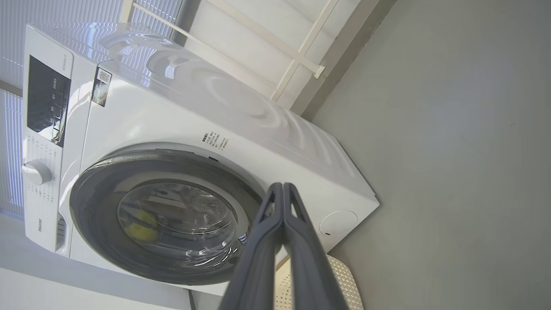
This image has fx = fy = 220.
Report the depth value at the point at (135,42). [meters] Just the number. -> 0.469
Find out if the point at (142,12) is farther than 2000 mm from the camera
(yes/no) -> no
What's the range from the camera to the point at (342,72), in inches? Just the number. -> 41.5
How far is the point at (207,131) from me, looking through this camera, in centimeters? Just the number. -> 40.6
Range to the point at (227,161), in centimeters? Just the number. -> 43.5
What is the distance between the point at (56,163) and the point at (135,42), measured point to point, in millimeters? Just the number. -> 307
